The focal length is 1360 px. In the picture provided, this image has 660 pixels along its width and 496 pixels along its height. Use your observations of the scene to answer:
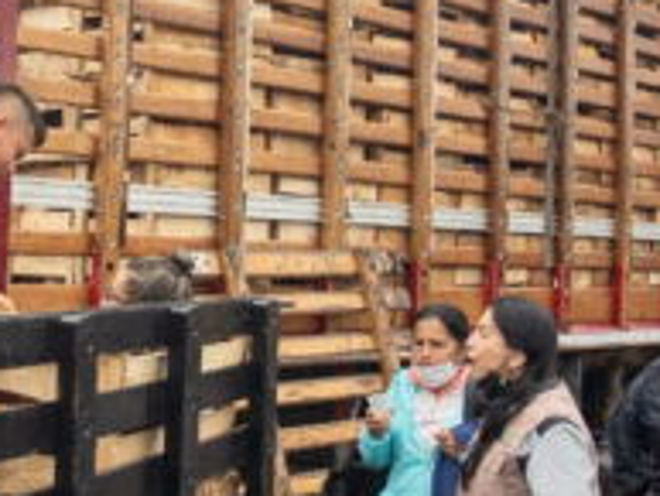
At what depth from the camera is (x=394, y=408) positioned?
539 cm

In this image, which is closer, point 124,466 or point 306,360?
point 124,466

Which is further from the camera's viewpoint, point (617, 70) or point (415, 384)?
point (617, 70)

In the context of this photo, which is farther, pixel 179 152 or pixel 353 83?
pixel 353 83

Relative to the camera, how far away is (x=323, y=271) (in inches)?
236

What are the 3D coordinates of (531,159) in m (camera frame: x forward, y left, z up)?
(7.45, -1.05, 0.48)

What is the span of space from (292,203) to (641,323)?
3.27 m

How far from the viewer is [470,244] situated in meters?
7.09

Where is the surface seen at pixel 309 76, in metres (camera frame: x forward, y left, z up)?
(6.01, 0.09, 0.75)

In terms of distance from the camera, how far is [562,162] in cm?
769

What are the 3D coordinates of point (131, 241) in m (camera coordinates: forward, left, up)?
(5.18, 0.76, 0.02)

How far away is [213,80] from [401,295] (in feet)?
5.25

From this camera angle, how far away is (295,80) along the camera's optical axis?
233 inches

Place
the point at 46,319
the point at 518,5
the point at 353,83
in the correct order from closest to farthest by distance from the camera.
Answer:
the point at 46,319 → the point at 353,83 → the point at 518,5

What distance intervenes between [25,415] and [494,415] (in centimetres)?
214

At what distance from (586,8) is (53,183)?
4.09 metres

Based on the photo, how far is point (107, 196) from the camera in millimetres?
5018

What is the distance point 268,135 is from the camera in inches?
231

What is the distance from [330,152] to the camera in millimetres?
6081

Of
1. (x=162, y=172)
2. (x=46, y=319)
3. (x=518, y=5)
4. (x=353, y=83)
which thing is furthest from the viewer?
(x=518, y=5)

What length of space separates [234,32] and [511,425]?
6.92 feet

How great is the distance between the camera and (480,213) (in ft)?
23.5

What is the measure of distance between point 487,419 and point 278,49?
2235mm
